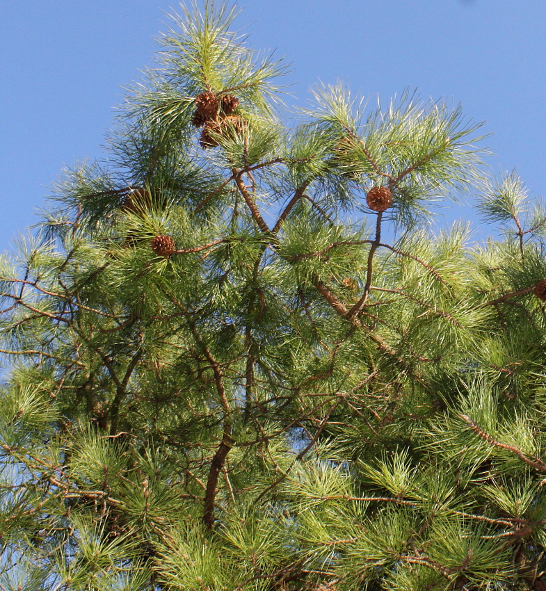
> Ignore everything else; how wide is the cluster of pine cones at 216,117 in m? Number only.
0.12
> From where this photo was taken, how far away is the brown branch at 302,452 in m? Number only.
2.24
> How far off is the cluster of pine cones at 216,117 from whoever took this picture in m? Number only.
2.41
